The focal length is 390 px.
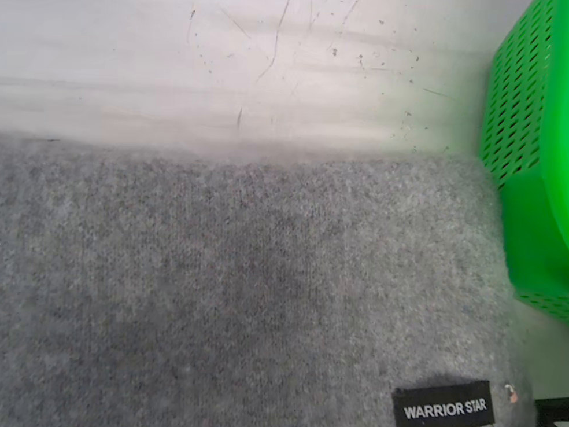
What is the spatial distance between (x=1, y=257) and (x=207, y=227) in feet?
0.289

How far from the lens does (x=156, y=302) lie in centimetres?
17.2

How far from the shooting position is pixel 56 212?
176 mm

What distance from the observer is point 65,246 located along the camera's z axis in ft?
0.563

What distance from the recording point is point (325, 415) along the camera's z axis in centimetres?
17.0

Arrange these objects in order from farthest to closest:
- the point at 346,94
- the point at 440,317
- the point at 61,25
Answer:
the point at 346,94 → the point at 61,25 → the point at 440,317

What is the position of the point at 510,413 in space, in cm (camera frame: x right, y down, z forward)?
(11.1, 9.3, 18.6)

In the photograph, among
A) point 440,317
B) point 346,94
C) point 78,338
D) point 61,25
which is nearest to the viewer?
point 78,338

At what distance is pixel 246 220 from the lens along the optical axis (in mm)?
188

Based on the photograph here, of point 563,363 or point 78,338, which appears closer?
point 78,338

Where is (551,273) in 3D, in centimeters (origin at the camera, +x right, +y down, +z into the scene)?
(13.5, 2.9, 19.7)

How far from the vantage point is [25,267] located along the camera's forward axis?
16.5 centimetres

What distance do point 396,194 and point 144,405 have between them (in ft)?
0.502

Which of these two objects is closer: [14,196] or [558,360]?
[14,196]

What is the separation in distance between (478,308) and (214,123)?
171mm

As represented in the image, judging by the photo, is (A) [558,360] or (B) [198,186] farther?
(A) [558,360]

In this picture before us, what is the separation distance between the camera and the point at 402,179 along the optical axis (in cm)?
20.9

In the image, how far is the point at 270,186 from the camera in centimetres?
19.5

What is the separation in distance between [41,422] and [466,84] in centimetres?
33.5

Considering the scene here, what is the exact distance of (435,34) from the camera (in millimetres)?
318

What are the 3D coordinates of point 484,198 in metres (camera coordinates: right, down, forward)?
(0.113, -0.007, 0.222)

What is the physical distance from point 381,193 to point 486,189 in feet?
0.229

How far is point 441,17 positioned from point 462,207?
18.8 cm
